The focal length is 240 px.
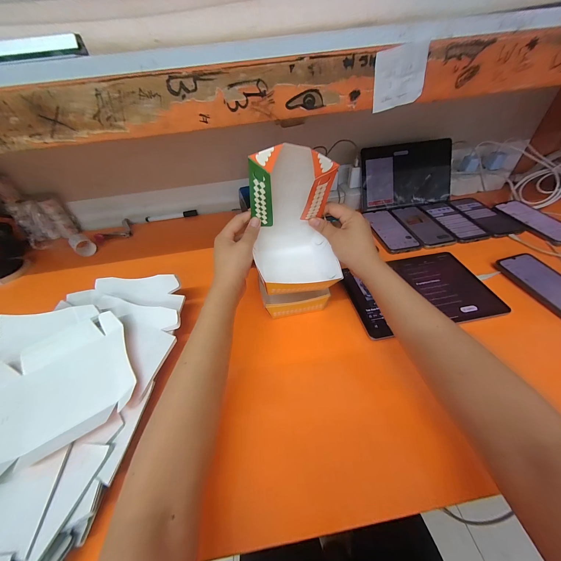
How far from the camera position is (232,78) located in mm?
255

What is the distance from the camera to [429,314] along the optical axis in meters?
0.265

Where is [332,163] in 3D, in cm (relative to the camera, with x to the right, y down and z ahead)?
(6.0, -13.6, 27.7)

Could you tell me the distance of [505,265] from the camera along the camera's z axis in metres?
0.465

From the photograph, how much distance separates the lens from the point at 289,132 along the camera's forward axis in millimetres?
700

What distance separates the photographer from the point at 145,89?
25.1 centimetres

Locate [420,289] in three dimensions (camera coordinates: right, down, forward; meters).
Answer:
(0.258, 0.016, 0.439)

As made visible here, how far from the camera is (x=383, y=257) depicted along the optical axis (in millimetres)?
519

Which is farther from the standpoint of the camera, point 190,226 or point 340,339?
point 190,226

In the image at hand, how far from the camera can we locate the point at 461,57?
0.895 feet

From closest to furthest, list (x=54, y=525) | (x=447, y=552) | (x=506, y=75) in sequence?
(x=54, y=525) < (x=506, y=75) < (x=447, y=552)

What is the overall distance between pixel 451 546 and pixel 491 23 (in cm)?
84.8

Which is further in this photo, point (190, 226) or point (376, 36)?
point (190, 226)

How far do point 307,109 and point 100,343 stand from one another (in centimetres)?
43.7

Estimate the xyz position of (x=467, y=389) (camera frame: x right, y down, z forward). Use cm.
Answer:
(18.2, 10.6, 23.2)

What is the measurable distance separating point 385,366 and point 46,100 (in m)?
0.522

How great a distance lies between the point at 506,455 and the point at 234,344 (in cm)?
33.0

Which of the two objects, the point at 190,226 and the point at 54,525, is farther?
the point at 190,226

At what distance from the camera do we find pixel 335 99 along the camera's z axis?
284mm

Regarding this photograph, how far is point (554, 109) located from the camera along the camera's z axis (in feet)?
2.167

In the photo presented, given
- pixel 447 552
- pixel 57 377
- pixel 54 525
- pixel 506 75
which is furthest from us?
pixel 447 552

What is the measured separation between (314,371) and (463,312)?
27.2 cm

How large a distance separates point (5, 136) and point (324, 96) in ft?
1.162
